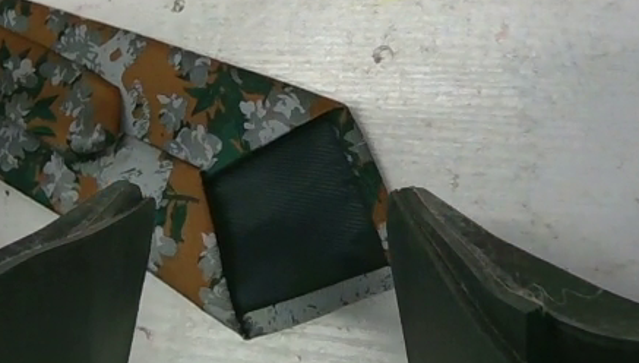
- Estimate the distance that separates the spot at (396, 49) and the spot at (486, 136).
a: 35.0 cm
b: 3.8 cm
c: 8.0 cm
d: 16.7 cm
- b
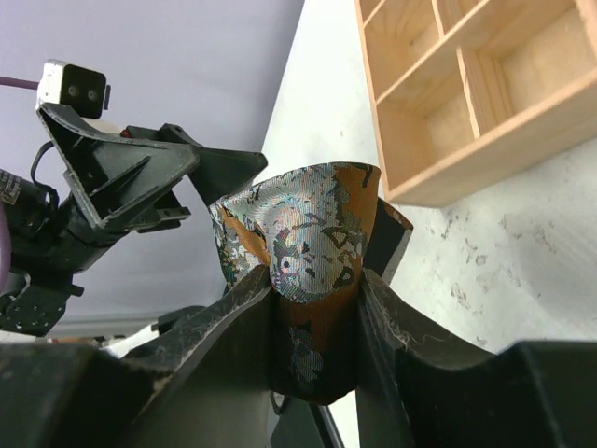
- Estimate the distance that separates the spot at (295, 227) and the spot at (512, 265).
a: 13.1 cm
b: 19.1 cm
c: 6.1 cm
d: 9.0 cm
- b
